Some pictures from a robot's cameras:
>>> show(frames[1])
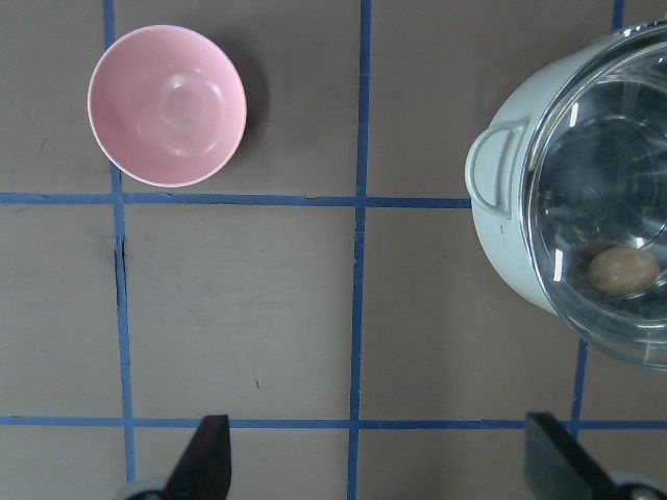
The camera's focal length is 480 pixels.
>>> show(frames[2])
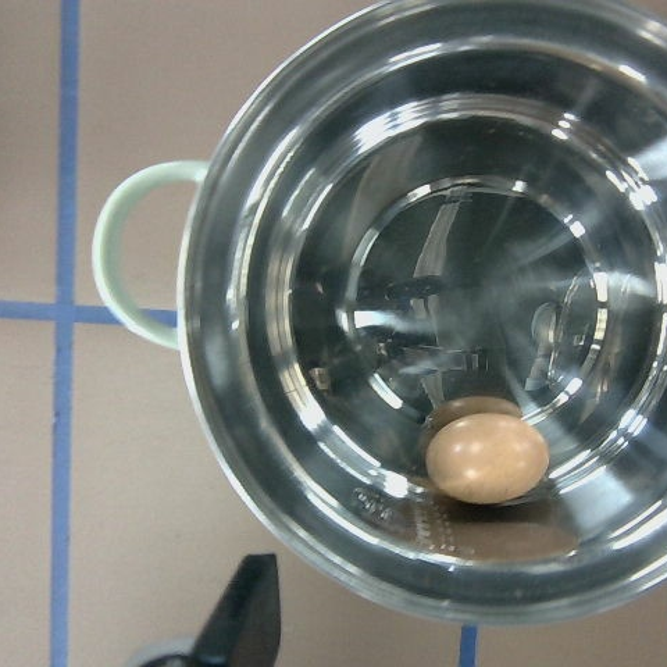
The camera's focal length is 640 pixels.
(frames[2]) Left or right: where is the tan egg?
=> right
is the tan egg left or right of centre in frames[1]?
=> right
